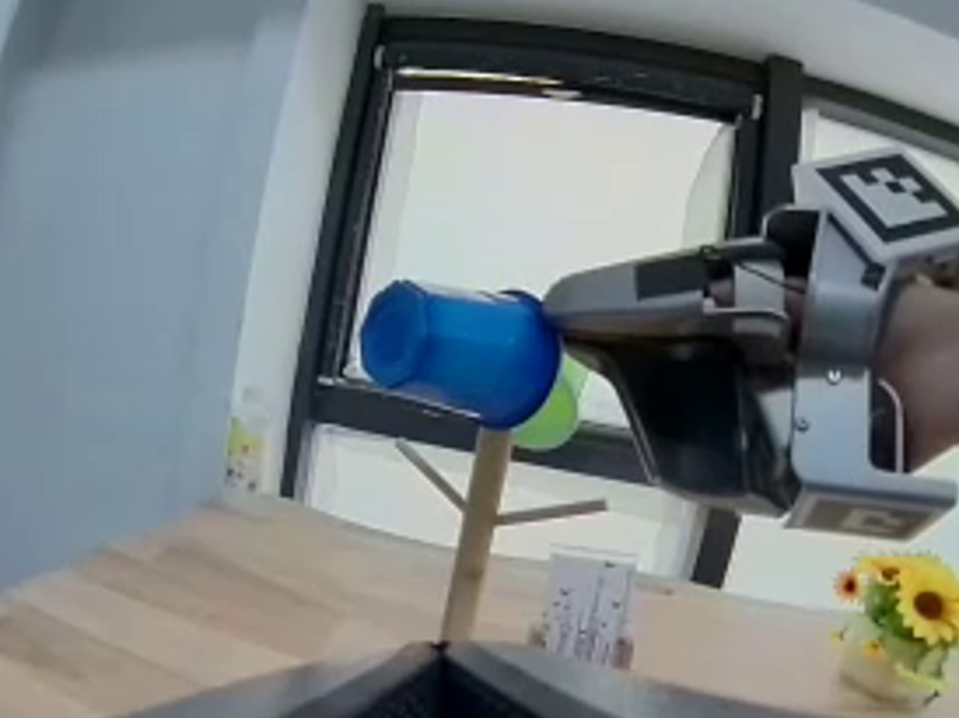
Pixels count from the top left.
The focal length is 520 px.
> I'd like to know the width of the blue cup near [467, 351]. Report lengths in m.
approximately 0.052 m
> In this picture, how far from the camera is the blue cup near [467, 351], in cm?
approximately 22.9 cm
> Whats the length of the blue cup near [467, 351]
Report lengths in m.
approximately 0.094 m
